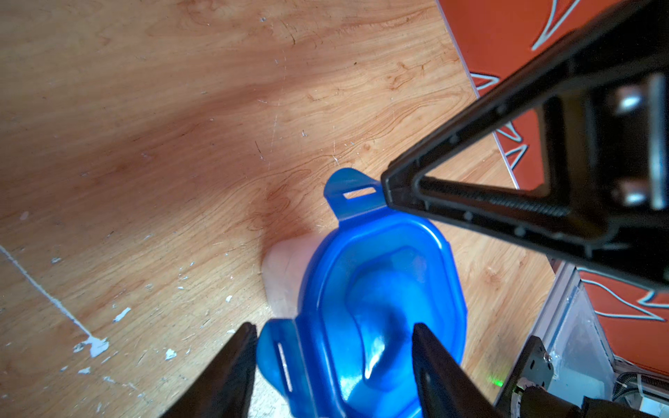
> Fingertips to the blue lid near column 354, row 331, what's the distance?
0.3 in
